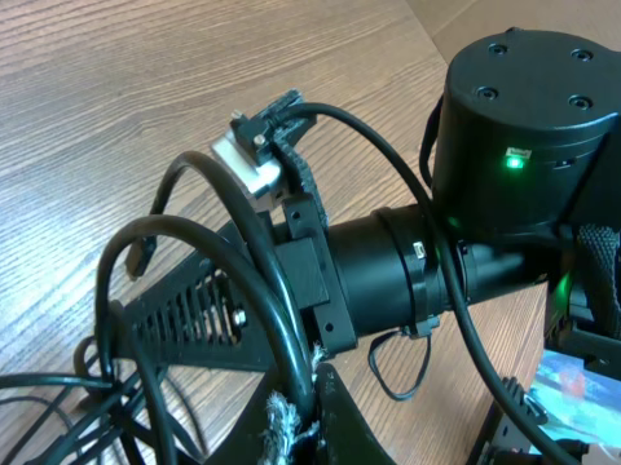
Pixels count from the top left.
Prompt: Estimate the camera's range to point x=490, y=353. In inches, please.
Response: The depth is 25.5 in.

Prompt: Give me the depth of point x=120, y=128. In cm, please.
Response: Close to 43.0 cm.

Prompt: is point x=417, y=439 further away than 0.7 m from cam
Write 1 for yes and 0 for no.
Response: 0

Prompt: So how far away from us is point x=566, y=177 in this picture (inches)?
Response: Depth: 5.6 in.

